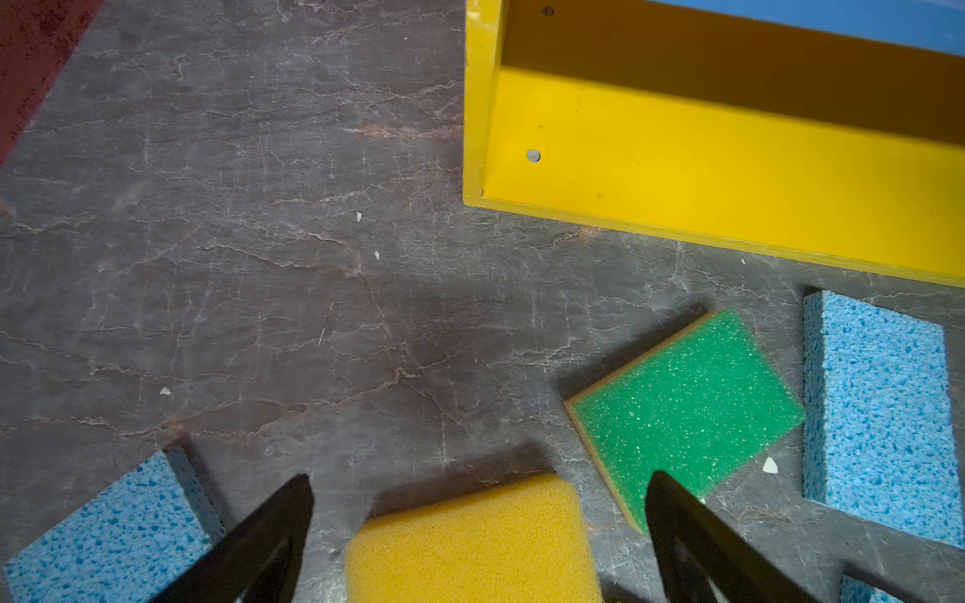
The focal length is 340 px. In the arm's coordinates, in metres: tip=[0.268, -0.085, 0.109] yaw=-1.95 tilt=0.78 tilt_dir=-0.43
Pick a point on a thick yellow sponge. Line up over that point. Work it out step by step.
Thick yellow sponge: pixel (470, 543)
Where the gripper would land: (466, 454)
Error right in the picture ≈ 0.002 m
Error up in the picture ≈ -0.034 m
Picture right, in the arm's axes = (cos(yaw), sin(yaw)) = (cos(-1.95), sin(-1.95)) = (-0.370, -0.929)
Picture up, in the arm's axes = (-sin(yaw), cos(yaw)) = (0.929, -0.370)
Move = error right × picture right + error up × picture up = 0.002 × (-0.370, -0.929) + (-0.034) × (0.929, -0.370) = (-0.032, 0.011) m
New position = tip + move = (0.268, -0.085) + (-0.032, 0.011) = (0.236, -0.074) m
Length of the move = √((-0.032)² + 0.011²) = 0.034 m
Already lined up (within 0.02 m)? 0.034 ≥ 0.02, so no
